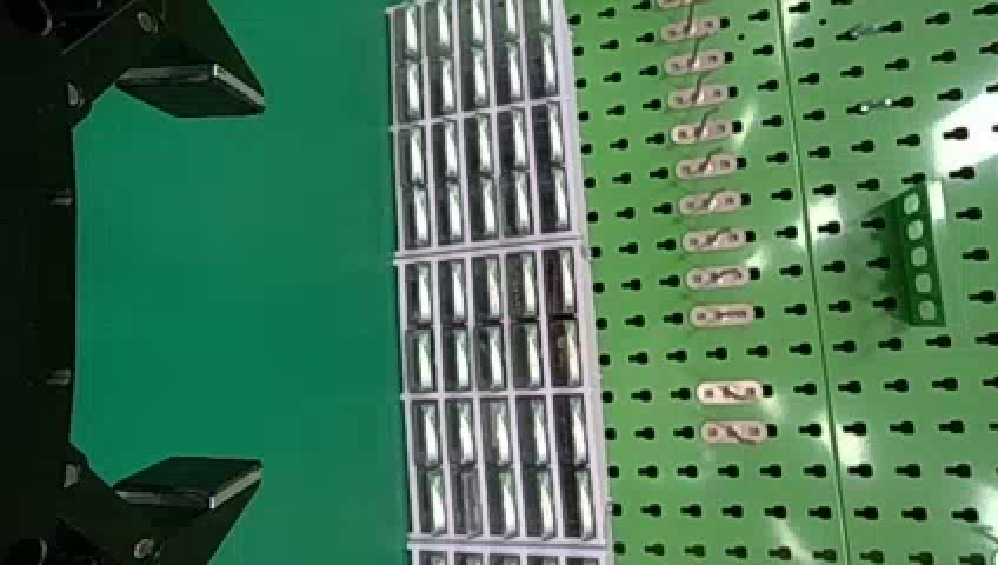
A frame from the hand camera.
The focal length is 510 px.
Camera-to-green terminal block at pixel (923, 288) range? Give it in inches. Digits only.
22.4

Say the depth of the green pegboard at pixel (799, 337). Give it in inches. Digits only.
25.1

